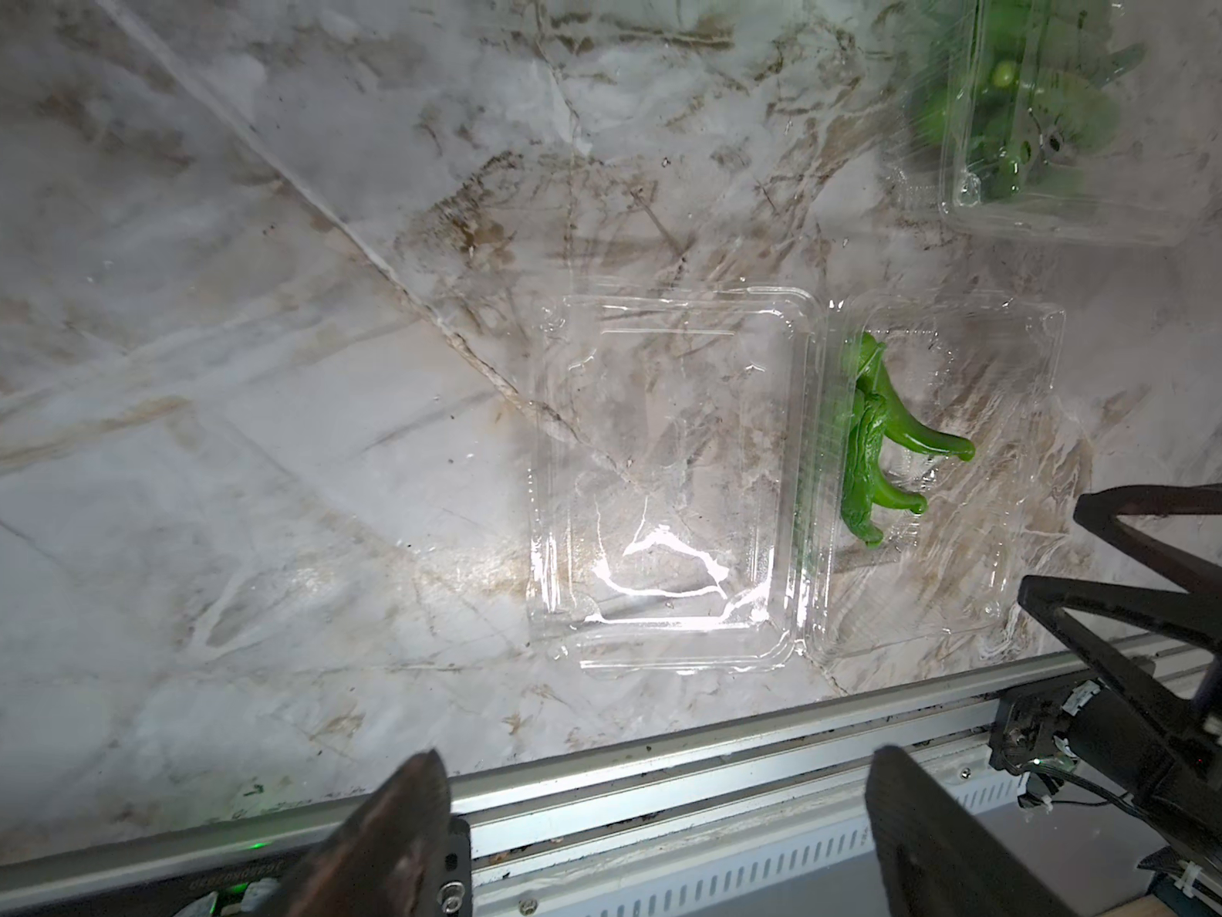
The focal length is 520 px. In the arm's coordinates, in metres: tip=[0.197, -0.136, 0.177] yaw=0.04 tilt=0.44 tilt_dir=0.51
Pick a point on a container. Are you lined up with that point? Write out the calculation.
Container: at (687, 397)
Going straight down, the gripper lands at: (523, 499)
Error right in the image ~ 0.084 m
Error up in the image ~ 0.041 m
Image right, in the arm's axes = (cos(yaw), sin(yaw)) = (cos(0.04), sin(0.04)) = (0.999, 0.040)
Image up, in the arm's axes = (-sin(yaw), cos(yaw)) = (-0.040, 0.999)
Move = error right * image right + error up * image up = 0.084 * (0.999, 0.040) + 0.041 * (-0.040, 0.999) = (0.082, 0.044) m
New position = tip + move = (0.197, -0.136) + (0.082, 0.044) = (0.279, -0.092) m
Length of the move = sqrt(0.082**2 + 0.044**2) = 0.093 m
Lined up (within 0.02 m)? 0.093 >= 0.02, so no
